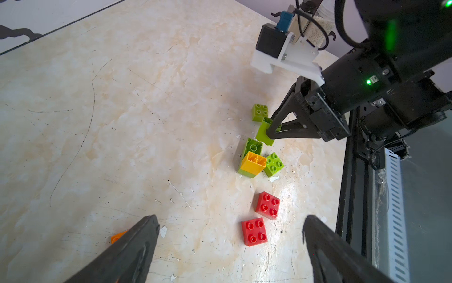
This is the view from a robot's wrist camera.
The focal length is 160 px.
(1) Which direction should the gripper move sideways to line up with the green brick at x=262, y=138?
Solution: Right
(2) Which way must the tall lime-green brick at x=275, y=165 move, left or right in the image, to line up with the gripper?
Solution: Left
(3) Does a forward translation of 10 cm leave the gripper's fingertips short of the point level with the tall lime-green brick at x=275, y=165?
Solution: Yes
